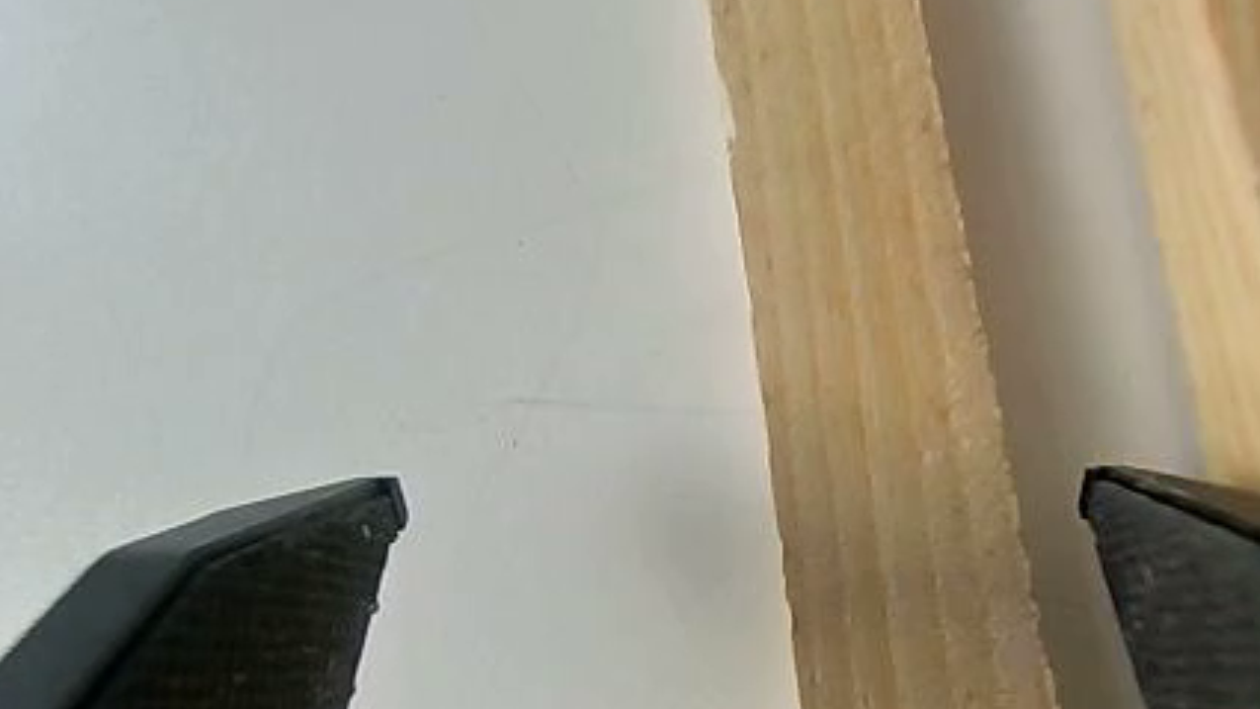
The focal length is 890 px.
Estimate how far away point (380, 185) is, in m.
0.134
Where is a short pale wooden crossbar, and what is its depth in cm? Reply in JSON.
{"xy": [879, 440], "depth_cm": 10.9}
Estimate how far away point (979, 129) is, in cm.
13.0
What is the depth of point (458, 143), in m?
0.135
